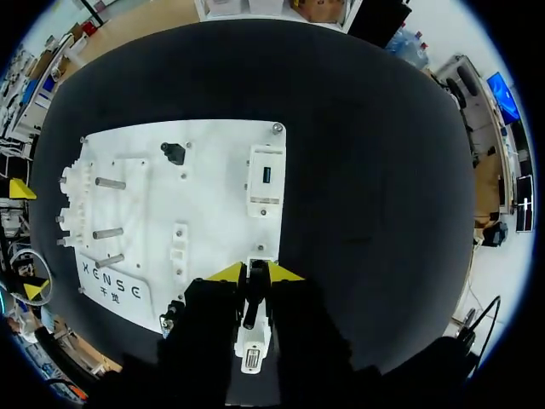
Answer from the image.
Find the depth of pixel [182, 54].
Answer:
17.2 centimetres
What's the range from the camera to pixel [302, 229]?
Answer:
16.4 centimetres
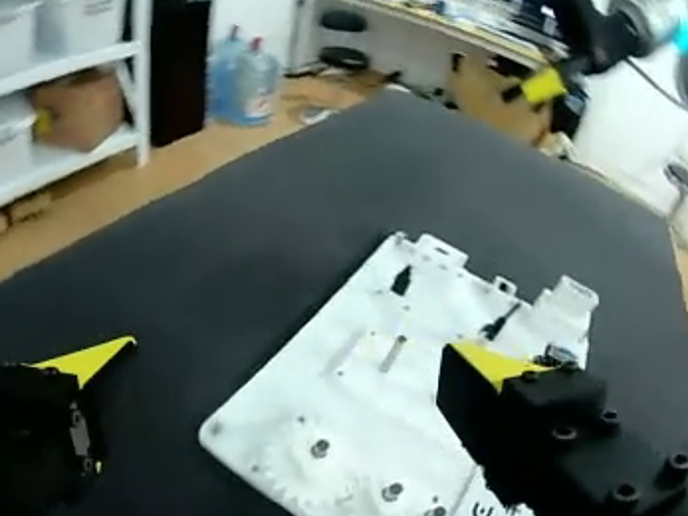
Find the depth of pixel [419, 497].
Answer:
24.5 centimetres
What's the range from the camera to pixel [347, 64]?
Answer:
204.4 centimetres
